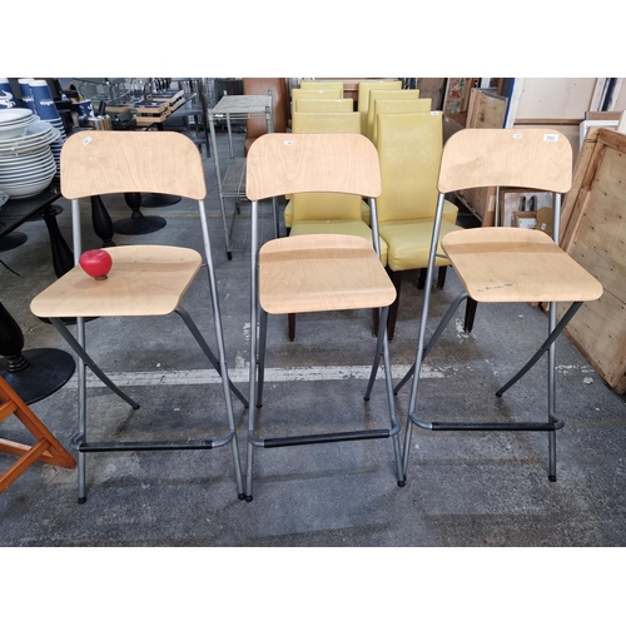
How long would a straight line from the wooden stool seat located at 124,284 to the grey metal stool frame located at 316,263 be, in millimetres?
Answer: 512 millimetres
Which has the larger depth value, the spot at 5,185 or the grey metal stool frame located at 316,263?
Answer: the spot at 5,185
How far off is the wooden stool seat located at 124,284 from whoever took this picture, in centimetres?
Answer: 141.6 centimetres
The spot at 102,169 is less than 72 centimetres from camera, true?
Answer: no
